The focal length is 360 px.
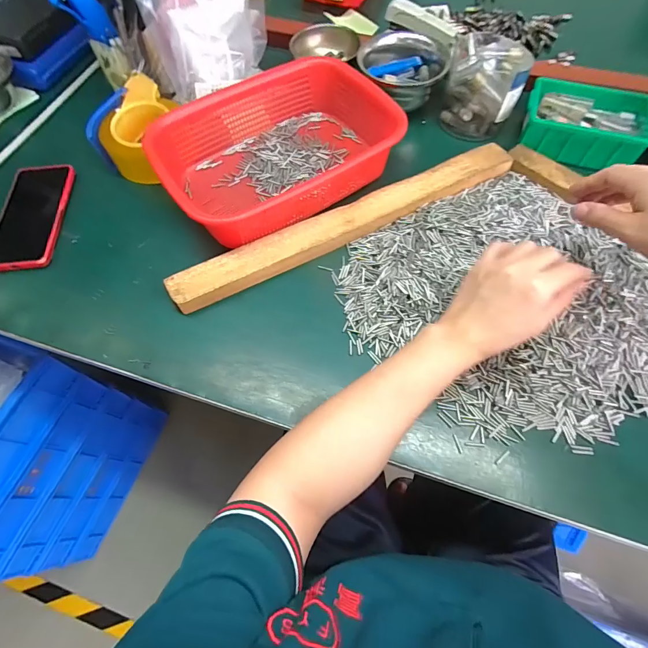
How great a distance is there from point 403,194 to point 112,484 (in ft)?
3.193

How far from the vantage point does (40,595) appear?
892mm

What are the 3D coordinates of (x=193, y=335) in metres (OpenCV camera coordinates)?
(-0.144, 0.012, 0.400)

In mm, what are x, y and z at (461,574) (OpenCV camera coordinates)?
(98, 178, 258)

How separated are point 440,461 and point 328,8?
31.49 inches

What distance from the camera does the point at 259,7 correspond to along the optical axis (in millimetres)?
717

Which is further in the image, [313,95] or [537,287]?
[313,95]

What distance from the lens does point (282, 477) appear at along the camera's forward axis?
28.3 centimetres

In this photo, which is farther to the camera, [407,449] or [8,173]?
[8,173]

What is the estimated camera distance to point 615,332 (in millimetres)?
364

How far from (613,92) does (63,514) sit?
4.018 ft

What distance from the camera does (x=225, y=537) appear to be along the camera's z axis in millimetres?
252

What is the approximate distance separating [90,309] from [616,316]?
1.831 ft

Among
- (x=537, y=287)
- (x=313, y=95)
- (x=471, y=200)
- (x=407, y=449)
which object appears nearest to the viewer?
(x=537, y=287)

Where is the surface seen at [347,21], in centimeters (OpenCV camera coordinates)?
(4.2, -53.3, 64.2)

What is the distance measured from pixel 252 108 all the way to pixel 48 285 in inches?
13.45

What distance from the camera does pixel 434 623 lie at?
0.713 feet

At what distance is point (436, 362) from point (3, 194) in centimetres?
57.9

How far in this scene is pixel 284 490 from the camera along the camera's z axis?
0.279 metres

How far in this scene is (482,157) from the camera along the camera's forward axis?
463 mm

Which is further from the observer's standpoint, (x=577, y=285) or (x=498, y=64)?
(x=498, y=64)

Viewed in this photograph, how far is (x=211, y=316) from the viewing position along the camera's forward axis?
0.411m

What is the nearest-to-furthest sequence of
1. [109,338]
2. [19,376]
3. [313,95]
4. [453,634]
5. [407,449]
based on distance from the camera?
[453,634] → [407,449] → [109,338] → [313,95] → [19,376]
